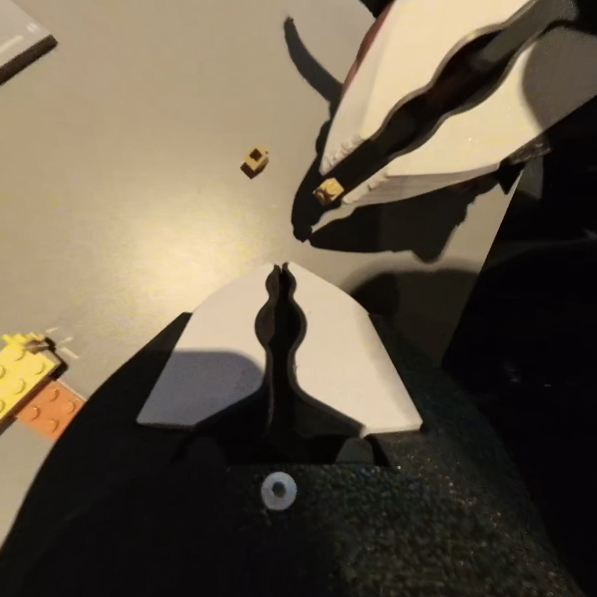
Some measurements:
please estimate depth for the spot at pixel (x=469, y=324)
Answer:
0.212 m
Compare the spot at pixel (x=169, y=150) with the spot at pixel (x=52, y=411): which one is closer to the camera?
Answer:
The spot at pixel (x=52, y=411)
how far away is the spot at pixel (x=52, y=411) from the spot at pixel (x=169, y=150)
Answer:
0.121 m
